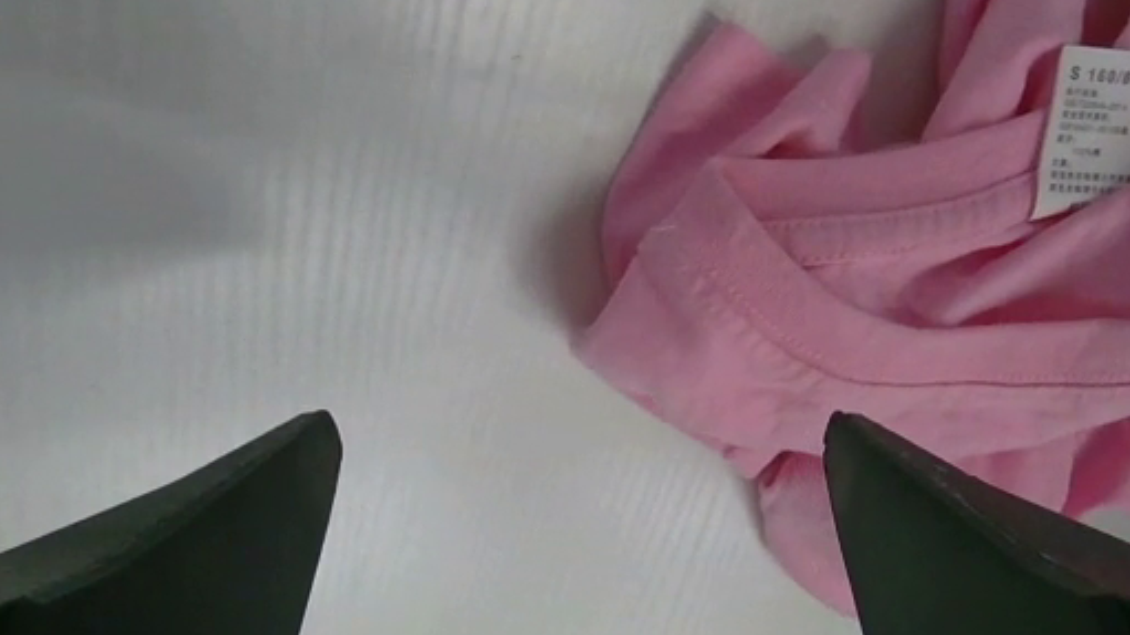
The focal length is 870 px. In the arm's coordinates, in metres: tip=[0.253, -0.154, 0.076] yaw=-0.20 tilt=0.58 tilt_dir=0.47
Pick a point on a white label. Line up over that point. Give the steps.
White label: pixel (1108, 94)
Where the gripper would land: (441, 292)
Error right in the image ≈ 0.152 m
Error up in the image ≈ 0.039 m
Image right, in the arm's axes = (cos(yaw), sin(yaw)) = (cos(-0.20), sin(-0.20)) = (0.980, -0.199)
Image up, in the arm's axes = (-sin(yaw), cos(yaw)) = (0.199, 0.980)
Move = error right × image right + error up × image up = 0.152 × (0.980, -0.199) + 0.039 × (0.199, 0.980) = (0.157, 0.008) m
Target = tip + move = (0.253, -0.154) + (0.157, 0.008) = (0.410, -0.146) m
Distance to move = √(0.157² + 0.008²) = 0.157 m
Lined up before the move (within 0.02 m)? 0.157 ≥ 0.02, so no
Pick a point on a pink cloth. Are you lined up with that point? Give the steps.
Pink cloth: pixel (1091, 355)
Where the gripper would land: (441, 292)
Error right in the image ≈ 0.144 m
Error up in the image ≈ -0.020 m
Image right, in the arm's axes = (cos(yaw), sin(yaw)) = (cos(-0.20), sin(-0.20)) = (0.980, -0.199)
Image up, in the arm's axes = (-sin(yaw), cos(yaw)) = (0.199, 0.980)
Move = error right × image right + error up × image up = 0.144 × (0.980, -0.199) + (-0.020) × (0.199, 0.980) = (0.137, -0.048) m
Target = tip + move = (0.253, -0.154) + (0.137, -0.048) = (0.390, -0.202) m
Distance to move = √(0.137² + (-0.048)²) = 0.145 m
Lined up (within 0.02 m)? 0.145 ≥ 0.02, so no
